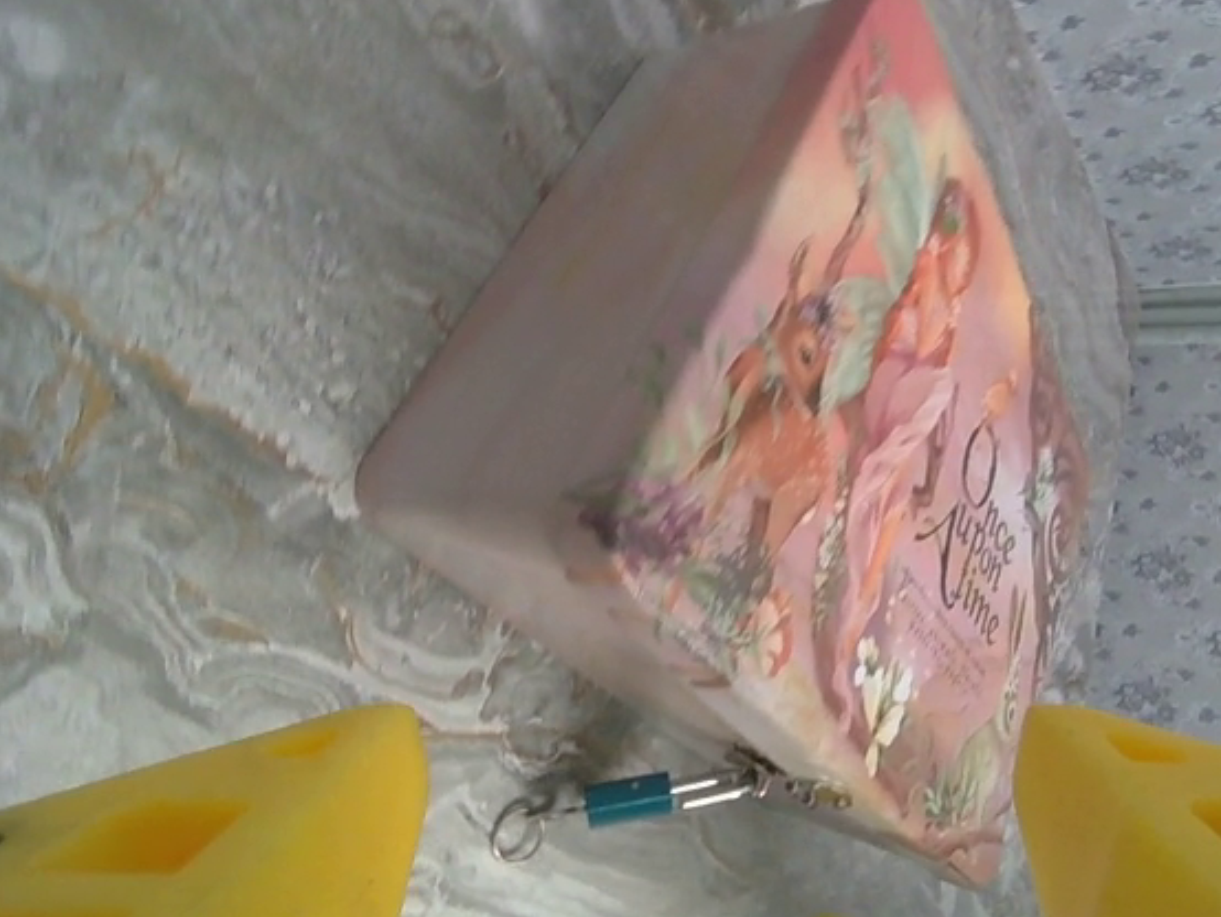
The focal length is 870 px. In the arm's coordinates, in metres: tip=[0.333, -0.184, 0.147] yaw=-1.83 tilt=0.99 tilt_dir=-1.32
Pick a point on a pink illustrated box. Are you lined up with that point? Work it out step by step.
Pink illustrated box: at (737, 439)
Spot straight below the gripper: (194, 593)
Offset right in the image ≈ 0.067 m
Offset up in the image ≈ 0.031 m
Image right, in the arm's axes = (cos(yaw), sin(yaw)) = (cos(-1.83), sin(-1.83)) = (-0.256, -0.967)
Image up, in the arm's axes = (-sin(yaw), cos(yaw)) = (0.967, -0.256)
Move = offset right × image right + offset up × image up = 0.067 × (-0.256, -0.967) + 0.031 × (0.967, -0.256) = (0.013, -0.073) m
Target = tip + move = (0.333, -0.184) + (0.013, -0.073) = (0.346, -0.257) m
Length of the move = √(0.013² + (-0.073)²) = 0.074 m
Lined up (within 0.02 m)? 0.074 ≥ 0.02, so no
